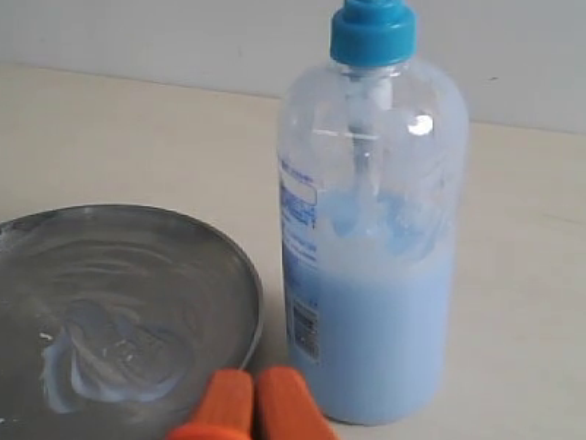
Q1. Tell me the distance from the viewpoint to the spot at pixel 420,391.
1: 60 cm 2: 25 cm 3: 39 cm
A1. 3

Q2. Tell me the distance from the viewpoint to the spot at pixel 354,329.
1: 110 cm 2: 20 cm 3: 35 cm 4: 62 cm
A2. 3

Q3. Tell me the distance from the viewpoint to the spot at pixel 218,277.
1: 49 cm 2: 23 cm
A3. 1

Q4. Tell me the distance from the viewpoint to the spot at pixel 572,380.
1: 27 cm 2: 42 cm
A4. 2

